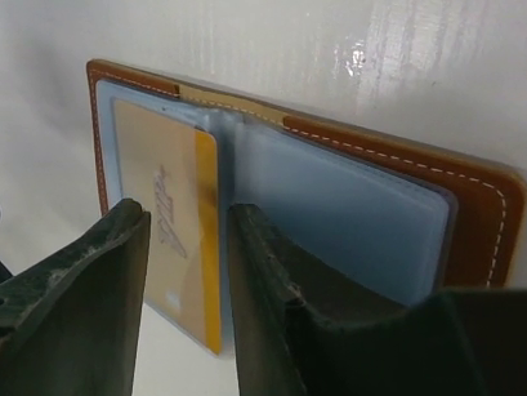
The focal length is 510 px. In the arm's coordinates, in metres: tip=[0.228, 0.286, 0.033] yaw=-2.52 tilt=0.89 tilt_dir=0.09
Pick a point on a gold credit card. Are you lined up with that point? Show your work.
Gold credit card: at (168, 159)
Going straight down, the gripper lands at: (218, 200)
Offset right in the image ≈ -0.024 m
Offset up in the image ≈ 0.005 m
Image right, in the arm's axes = (cos(yaw), sin(yaw)) = (cos(-2.52), sin(-2.52)) = (-0.813, -0.582)
Image up, in the arm's axes = (-sin(yaw), cos(yaw)) = (0.582, -0.813)
Move = offset right × image right + offset up × image up = -0.024 × (-0.813, -0.582) + 0.005 × (0.582, -0.813) = (0.022, 0.010) m
Target = tip + move = (0.228, 0.286) + (0.022, 0.010) = (0.250, 0.296) m
Distance to move = √(0.022² + 0.010²) = 0.024 m
Lined up (within 0.02 m)? 0.024 ≥ 0.02, so no
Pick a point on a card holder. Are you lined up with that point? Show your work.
Card holder: at (409, 217)
Going straight down, the gripper lands at: (218, 200)
Offset right in the image ≈ 0.055 m
Offset up in the image ≈ 0.018 m (measured in the arm's xy plane; from this camera angle, the point appears below the landing spot)
Image right, in the arm's axes = (cos(yaw), sin(yaw)) = (cos(-2.52), sin(-2.52)) = (-0.813, -0.582)
Image up, in the arm's axes = (-sin(yaw), cos(yaw)) = (0.582, -0.813)
Move = offset right × image right + offset up × image up = 0.055 × (-0.813, -0.582) + 0.018 × (0.582, -0.813) = (-0.034, -0.047) m
Target = tip + move = (0.228, 0.286) + (-0.034, -0.047) = (0.194, 0.239) m
Distance to move = √((-0.034)² + (-0.047)²) = 0.058 m
Lined up (within 0.02 m)? 0.058 ≥ 0.02, so no
